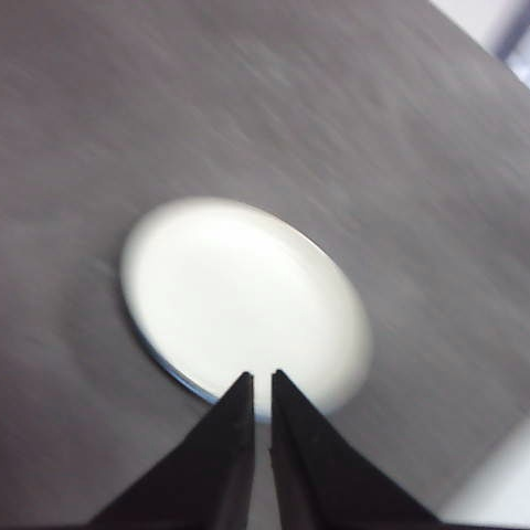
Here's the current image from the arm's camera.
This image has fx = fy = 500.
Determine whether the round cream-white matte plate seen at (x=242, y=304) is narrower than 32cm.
Yes
